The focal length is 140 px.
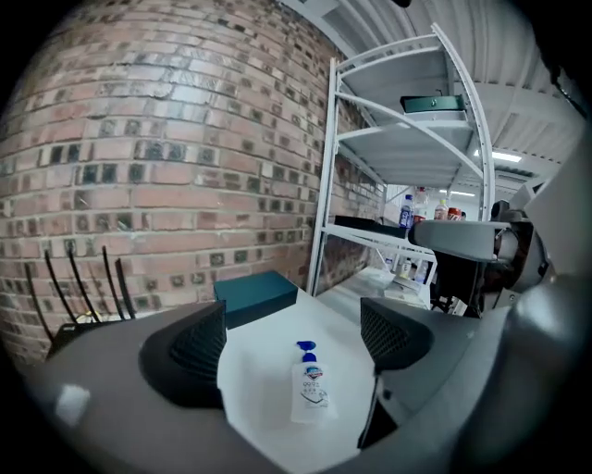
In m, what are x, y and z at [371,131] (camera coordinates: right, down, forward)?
(0.297, -0.394, 0.432)

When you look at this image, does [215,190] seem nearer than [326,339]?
No

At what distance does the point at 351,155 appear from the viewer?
668 millimetres

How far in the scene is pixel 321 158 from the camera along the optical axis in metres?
0.596

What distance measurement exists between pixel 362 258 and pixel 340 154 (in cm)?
89.6

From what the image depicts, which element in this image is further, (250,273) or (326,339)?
(250,273)

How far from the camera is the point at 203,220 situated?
0.344 meters

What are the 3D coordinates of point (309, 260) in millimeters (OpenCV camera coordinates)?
(72, 135, 680)

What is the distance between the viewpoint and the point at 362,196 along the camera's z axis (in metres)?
0.937

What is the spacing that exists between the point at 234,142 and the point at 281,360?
57.5 cm

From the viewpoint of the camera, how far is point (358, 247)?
1.058 metres

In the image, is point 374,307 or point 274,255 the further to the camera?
point 274,255

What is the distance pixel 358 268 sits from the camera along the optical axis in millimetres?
1152

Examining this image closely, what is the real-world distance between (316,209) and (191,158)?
52.0 cm

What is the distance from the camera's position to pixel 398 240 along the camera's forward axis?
394 millimetres

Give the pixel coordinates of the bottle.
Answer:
(309, 389)

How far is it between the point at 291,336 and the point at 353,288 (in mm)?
650

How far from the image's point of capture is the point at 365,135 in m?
0.464
